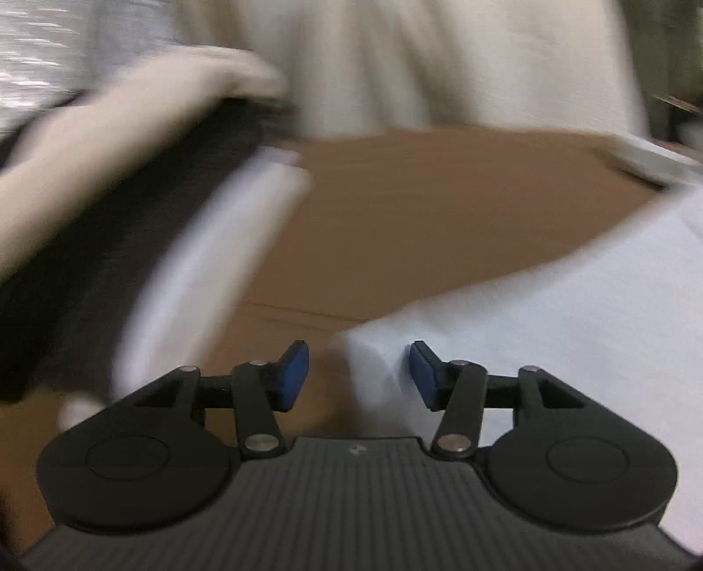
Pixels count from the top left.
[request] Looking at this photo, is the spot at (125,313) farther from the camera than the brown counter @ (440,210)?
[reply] No
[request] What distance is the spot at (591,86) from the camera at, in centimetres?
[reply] 49.5
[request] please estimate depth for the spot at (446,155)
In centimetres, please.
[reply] 41.5
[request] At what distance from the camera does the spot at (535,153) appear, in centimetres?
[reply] 38.2
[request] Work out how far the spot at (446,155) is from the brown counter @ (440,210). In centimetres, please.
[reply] 14.9
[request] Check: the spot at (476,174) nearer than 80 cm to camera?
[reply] Yes
